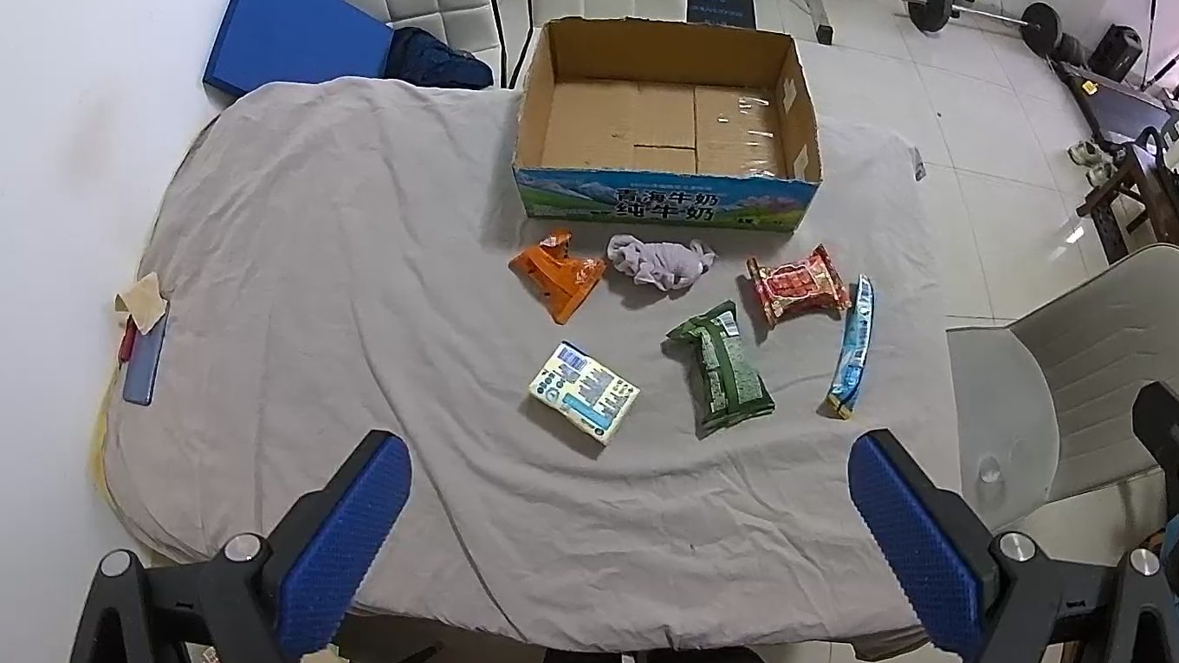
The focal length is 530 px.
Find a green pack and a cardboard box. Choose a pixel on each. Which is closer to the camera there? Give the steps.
Green pack: pixel (737, 393), depth ≈ 49.9 cm
Cardboard box: pixel (641, 120), depth ≈ 67.7 cm
Compare the depths: 49.9 < 67.7
Closer: green pack
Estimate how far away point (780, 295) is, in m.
0.549
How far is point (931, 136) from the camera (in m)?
1.660
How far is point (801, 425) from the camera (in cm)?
51.0
